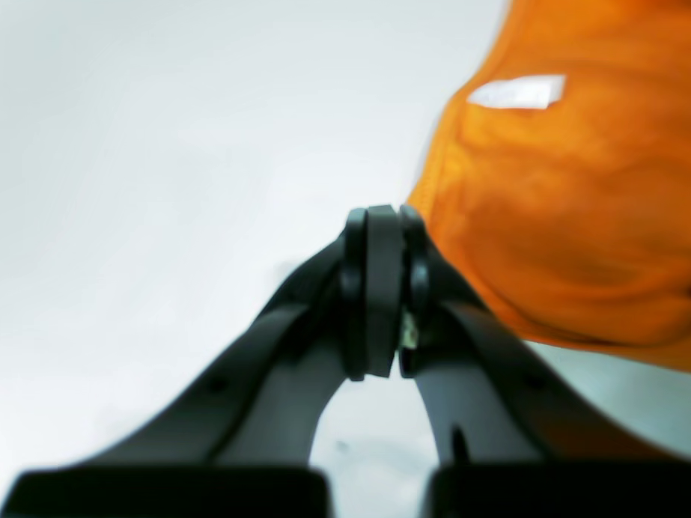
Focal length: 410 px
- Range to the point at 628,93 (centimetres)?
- 18.9cm.
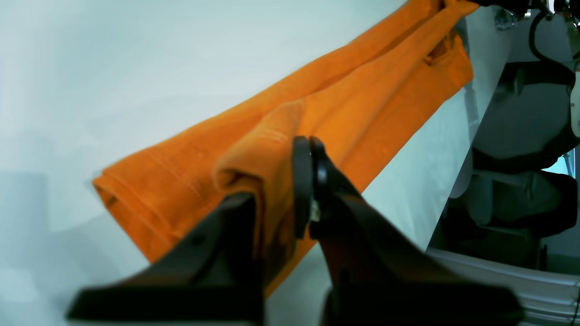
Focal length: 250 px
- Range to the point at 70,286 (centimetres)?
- 14.4cm.
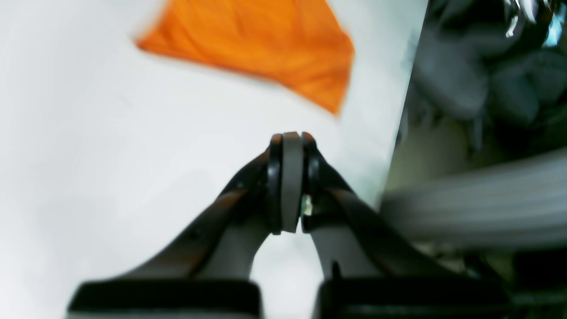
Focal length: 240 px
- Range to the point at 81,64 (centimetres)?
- 22.7cm.
